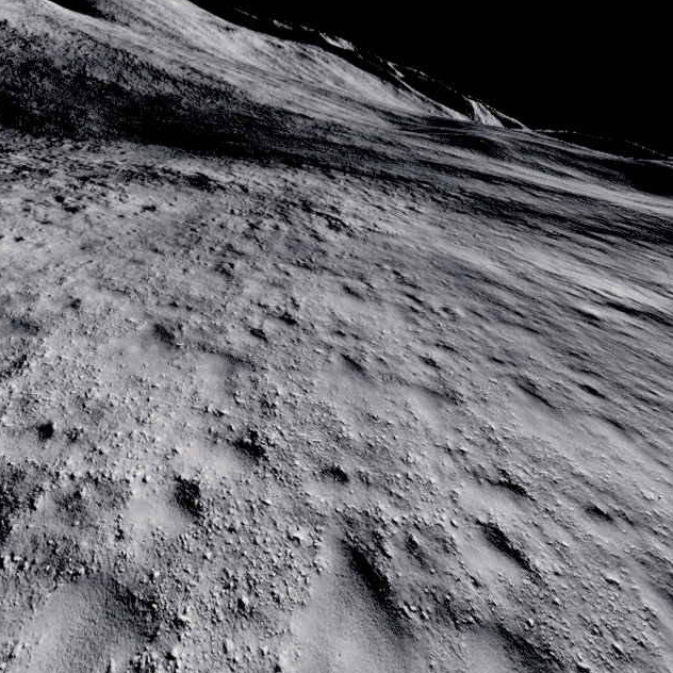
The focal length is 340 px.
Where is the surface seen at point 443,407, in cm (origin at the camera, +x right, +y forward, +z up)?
(214, 682, -141)

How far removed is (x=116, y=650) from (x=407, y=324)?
841 centimetres

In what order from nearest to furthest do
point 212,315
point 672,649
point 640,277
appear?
point 672,649
point 212,315
point 640,277

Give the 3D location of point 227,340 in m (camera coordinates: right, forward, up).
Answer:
(-2.38, 7.44, -0.08)

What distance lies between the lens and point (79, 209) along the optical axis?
45.8ft

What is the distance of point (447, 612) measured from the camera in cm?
375

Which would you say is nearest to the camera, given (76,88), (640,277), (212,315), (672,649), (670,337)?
(672,649)

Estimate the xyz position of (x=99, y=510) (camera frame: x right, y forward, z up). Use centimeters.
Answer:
(-276, 396, -203)

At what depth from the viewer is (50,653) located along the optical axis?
9.54ft

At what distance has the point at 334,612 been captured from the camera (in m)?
3.55

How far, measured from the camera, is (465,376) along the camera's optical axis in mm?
7933

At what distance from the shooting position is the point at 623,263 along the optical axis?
22024 mm

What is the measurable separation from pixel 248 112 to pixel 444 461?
251ft

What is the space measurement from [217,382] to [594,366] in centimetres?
1001

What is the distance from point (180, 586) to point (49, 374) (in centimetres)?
428

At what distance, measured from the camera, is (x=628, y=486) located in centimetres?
591

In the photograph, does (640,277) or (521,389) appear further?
(640,277)

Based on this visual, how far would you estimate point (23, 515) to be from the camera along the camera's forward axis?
376 cm

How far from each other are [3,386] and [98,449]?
2150mm

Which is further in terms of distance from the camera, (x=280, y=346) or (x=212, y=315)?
(x=212, y=315)

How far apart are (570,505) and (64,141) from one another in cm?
5339

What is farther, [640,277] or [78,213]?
[640,277]

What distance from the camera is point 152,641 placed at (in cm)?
309
